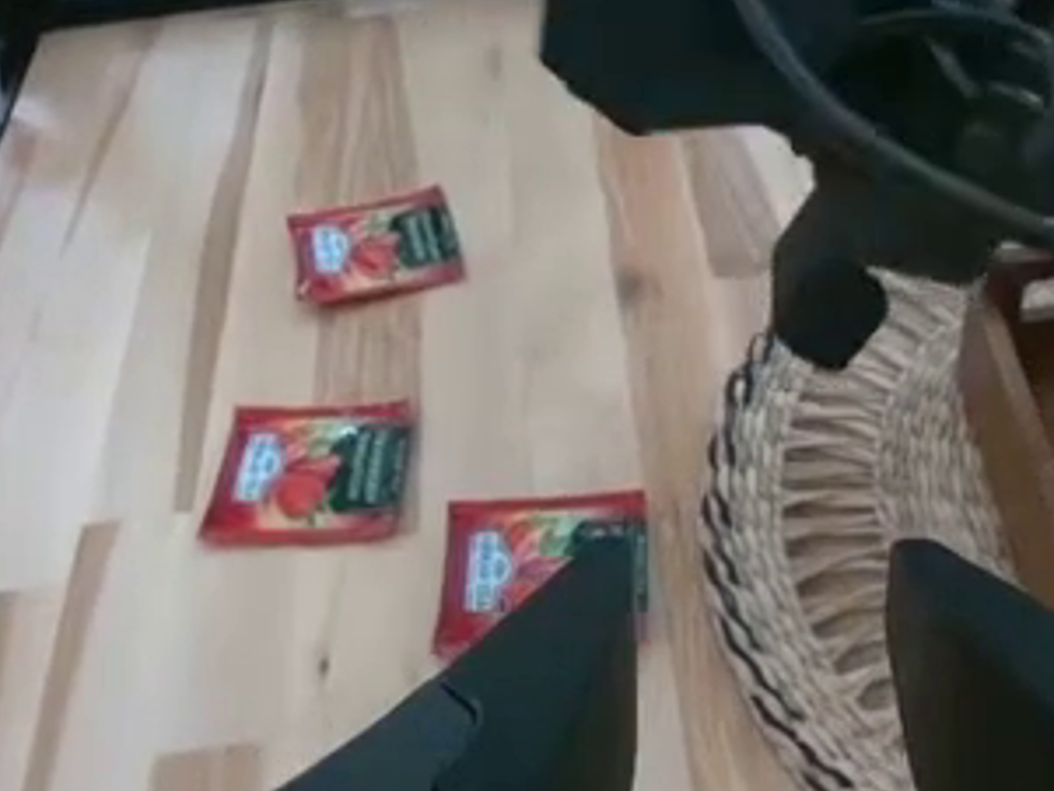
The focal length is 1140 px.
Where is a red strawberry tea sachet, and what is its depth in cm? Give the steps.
Position in the image: (376, 250)
Edge pixels: (299, 263), (457, 231)
Apparent size = √((457 - 299)² + (263 - 231)²) = 161 px
Actual size ≈ 7.4 cm
Distance = focal length · actual size / apparent size = 1140 · 7.4 / 161 = 52.4 cm
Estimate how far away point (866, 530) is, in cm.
41.7
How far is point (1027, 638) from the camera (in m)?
0.082
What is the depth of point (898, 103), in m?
0.274
